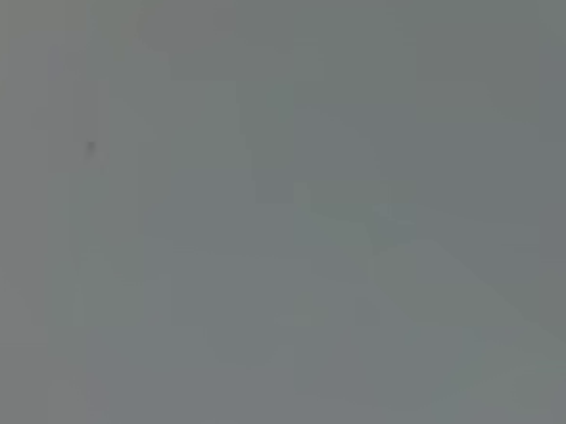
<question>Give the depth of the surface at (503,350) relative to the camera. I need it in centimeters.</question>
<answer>The surface at (503,350) sits about 34.1 cm away.</answer>
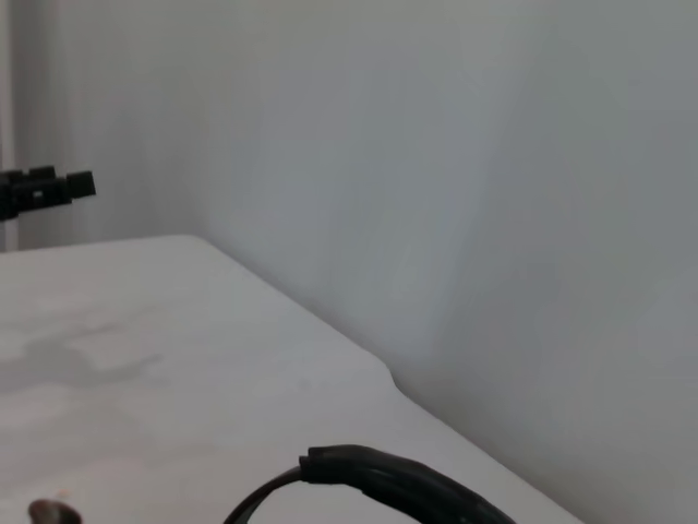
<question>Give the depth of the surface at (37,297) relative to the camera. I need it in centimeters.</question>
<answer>The surface at (37,297) sits about 66.4 cm away.</answer>
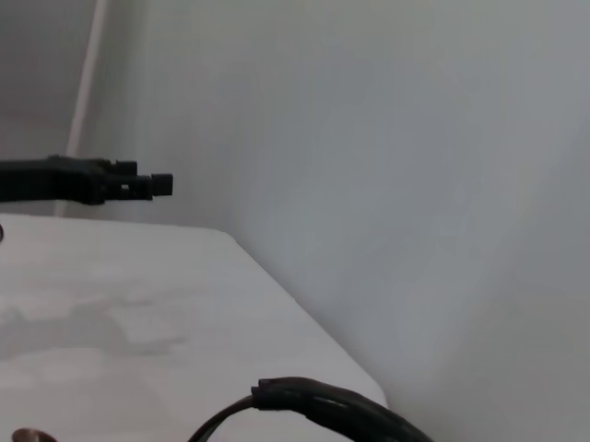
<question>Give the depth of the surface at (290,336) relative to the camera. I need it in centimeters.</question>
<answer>The surface at (290,336) sits about 63.2 cm away.</answer>
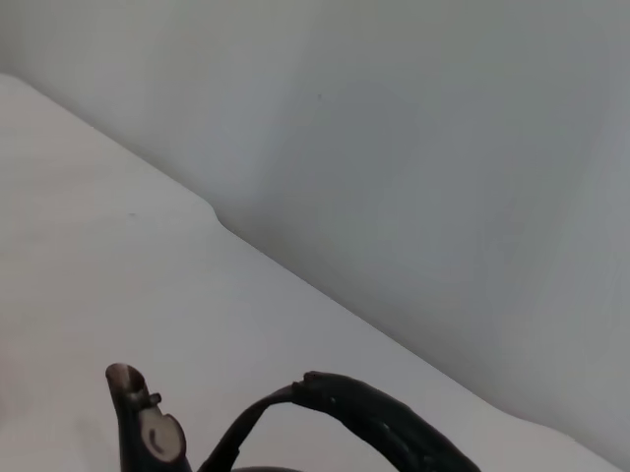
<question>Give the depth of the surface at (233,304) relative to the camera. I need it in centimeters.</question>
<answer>The surface at (233,304) sits about 47.9 cm away.</answer>
